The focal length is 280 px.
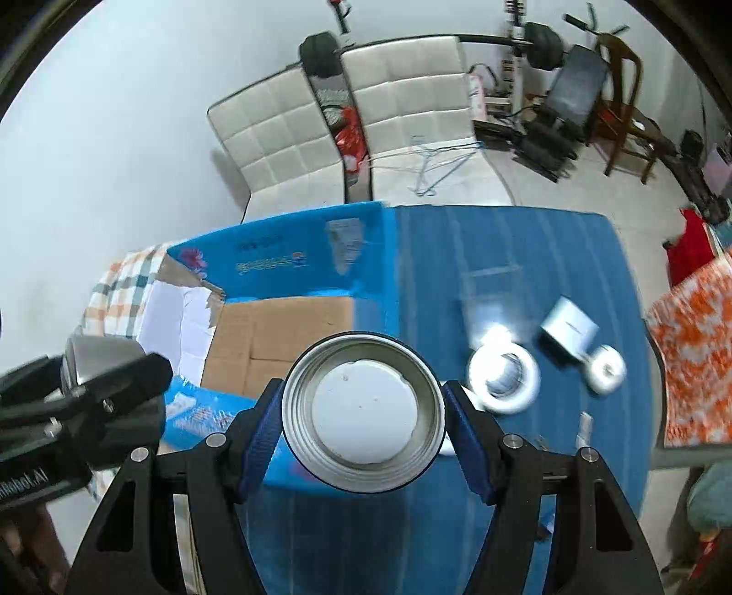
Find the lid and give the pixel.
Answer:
[96,354]

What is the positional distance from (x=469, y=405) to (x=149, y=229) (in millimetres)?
1037

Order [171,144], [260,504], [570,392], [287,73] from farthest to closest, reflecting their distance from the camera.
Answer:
[171,144] > [287,73] > [260,504] > [570,392]

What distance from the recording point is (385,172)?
2.840 feet

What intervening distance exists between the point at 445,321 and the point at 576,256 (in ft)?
0.694

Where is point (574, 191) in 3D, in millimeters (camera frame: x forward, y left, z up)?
(1131, -1167, 657)

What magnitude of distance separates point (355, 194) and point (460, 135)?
45.4cm

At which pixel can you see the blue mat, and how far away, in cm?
(526, 238), 32.3 cm

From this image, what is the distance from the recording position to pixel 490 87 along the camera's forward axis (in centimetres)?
133.9

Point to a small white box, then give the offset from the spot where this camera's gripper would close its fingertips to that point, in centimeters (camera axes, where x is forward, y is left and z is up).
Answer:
(569, 330), offset (11.4, -21.9, 1.6)

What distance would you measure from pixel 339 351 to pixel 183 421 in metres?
0.278

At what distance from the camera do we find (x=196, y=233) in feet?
3.139

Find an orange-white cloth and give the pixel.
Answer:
[691, 356]

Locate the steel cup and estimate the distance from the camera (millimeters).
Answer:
(363, 411), 101 millimeters

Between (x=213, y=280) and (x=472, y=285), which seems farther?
(x=213, y=280)

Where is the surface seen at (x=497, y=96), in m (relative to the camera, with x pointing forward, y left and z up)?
(1.382, -0.940, 1.495)

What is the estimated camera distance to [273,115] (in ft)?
2.534

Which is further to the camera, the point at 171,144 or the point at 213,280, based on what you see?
the point at 171,144

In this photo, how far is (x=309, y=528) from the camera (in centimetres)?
25.2

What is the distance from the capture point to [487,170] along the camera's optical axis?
0.770 m

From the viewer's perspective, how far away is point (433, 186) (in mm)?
788

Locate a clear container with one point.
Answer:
[491,293]

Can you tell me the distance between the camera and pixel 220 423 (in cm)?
26.7
